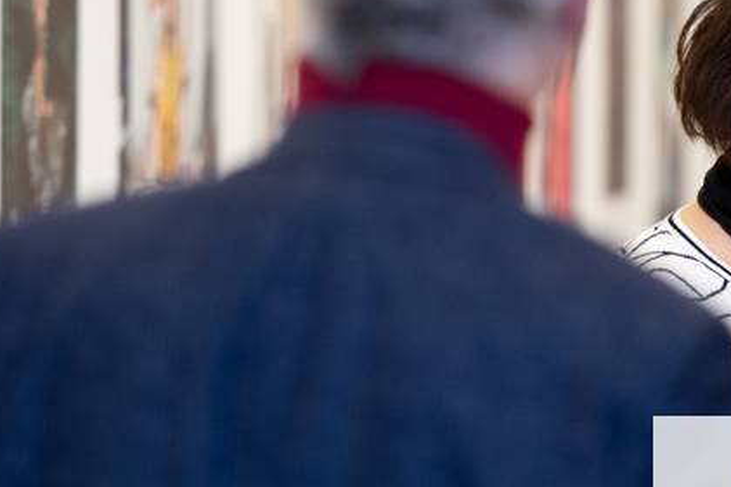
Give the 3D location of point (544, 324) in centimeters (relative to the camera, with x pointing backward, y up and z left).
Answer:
(-325, -6, -13)

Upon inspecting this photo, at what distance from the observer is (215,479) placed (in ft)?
11.0

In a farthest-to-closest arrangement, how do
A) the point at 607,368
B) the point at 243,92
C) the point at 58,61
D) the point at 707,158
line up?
the point at 707,158 > the point at 243,92 > the point at 58,61 > the point at 607,368

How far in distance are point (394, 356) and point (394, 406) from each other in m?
0.04

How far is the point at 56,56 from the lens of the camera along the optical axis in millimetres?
9371

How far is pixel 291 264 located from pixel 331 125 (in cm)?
16

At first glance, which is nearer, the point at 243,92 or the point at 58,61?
the point at 58,61

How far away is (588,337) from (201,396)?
31 cm

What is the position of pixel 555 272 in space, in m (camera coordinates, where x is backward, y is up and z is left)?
(-3.30, -0.02, -0.14)

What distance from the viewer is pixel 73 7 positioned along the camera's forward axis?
9480 mm

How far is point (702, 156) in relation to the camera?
1797 cm

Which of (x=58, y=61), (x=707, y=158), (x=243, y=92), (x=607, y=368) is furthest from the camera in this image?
(x=707, y=158)

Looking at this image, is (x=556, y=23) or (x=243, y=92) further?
(x=243, y=92)

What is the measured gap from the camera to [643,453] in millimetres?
3250

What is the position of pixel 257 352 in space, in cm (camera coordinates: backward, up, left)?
(-335, -8, 8)

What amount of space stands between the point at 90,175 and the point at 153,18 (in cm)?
52

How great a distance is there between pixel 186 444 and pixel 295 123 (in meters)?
0.31

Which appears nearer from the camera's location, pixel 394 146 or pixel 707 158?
pixel 394 146

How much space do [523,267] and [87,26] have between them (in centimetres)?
636

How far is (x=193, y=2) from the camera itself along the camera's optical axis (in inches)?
412

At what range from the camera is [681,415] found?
330 cm

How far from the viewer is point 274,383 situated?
10.9ft

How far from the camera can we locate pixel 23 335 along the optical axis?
351cm
